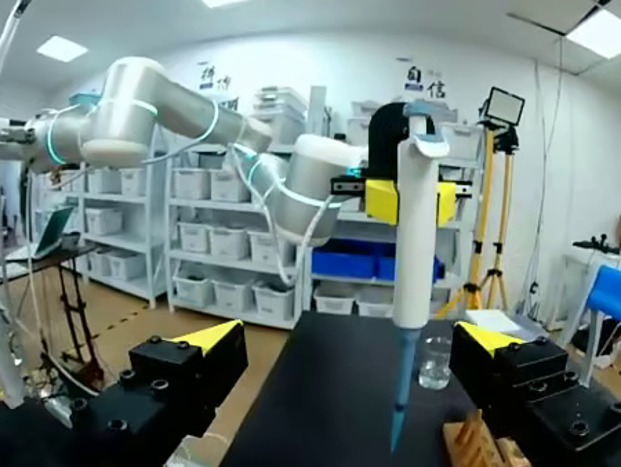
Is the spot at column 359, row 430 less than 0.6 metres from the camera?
yes
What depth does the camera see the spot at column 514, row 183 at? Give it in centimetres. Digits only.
207.1
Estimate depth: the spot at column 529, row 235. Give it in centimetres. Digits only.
208.8
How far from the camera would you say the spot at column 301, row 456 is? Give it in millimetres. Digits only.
308
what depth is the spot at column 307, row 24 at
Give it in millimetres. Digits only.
2203
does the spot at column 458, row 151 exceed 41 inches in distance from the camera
yes
